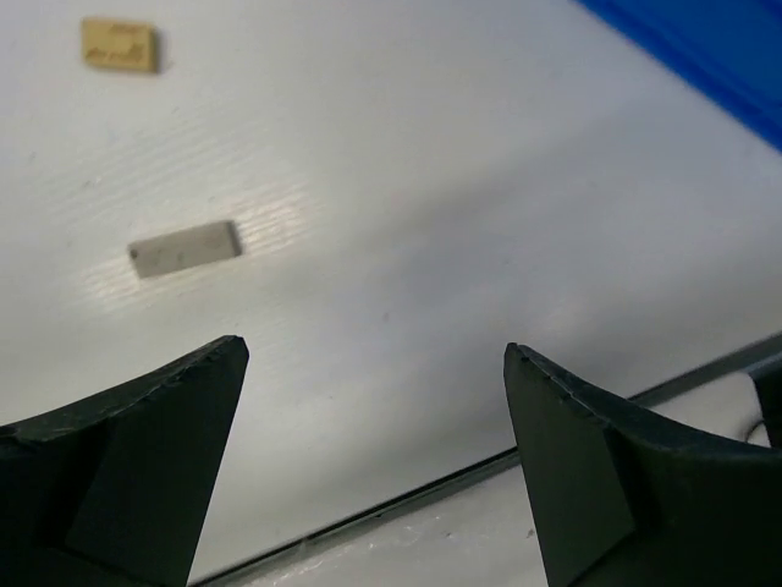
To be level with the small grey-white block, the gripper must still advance 10.2 cm.
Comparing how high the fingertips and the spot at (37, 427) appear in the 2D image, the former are higher.
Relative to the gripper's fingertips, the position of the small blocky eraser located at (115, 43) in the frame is higher.
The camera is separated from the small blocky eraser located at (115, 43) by 23.7 cm.
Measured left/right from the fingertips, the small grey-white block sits 9.7 cm to the left.
